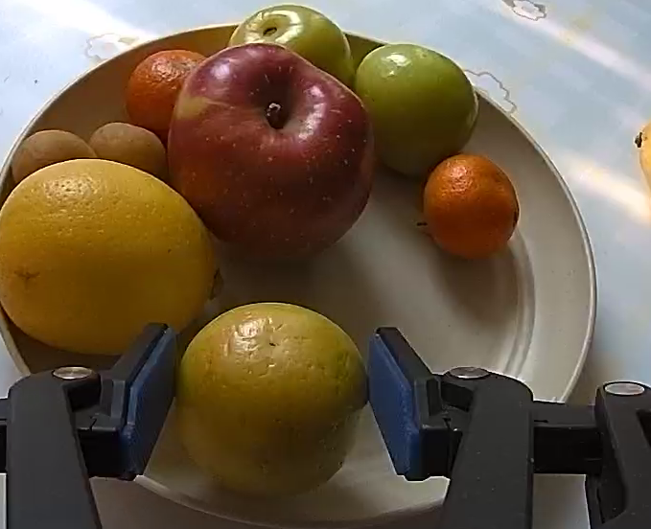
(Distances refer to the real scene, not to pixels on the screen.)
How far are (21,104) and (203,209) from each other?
0.117 meters

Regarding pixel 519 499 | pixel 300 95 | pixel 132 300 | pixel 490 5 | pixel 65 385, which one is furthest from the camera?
pixel 490 5

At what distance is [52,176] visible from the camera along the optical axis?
0.175 metres

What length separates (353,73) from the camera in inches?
10.02

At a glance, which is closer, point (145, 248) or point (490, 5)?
point (145, 248)

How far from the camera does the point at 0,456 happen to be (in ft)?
0.306

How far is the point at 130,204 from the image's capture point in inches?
6.96

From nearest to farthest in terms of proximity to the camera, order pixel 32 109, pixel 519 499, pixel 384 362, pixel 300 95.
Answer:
pixel 519 499
pixel 384 362
pixel 300 95
pixel 32 109

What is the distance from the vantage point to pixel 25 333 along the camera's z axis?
0.181 metres

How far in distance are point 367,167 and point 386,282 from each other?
5.1 cm

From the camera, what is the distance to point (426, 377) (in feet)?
0.399

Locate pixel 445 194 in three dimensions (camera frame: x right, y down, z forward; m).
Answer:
(0.039, -0.022, 0.228)

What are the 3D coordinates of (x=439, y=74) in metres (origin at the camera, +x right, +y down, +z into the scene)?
(0.040, -0.065, 0.242)

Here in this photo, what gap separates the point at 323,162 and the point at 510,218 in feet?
0.251

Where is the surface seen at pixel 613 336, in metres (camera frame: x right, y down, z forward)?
(0.105, 0.028, 0.247)

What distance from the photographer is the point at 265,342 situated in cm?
14.5

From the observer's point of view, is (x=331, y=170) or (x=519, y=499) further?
(x=331, y=170)

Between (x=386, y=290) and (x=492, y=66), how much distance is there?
0.149 metres

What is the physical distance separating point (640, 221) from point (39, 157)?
0.236 meters

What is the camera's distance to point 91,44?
0.288 metres

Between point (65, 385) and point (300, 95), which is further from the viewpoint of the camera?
point (300, 95)

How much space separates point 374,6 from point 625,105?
13.7cm

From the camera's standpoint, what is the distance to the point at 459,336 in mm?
232
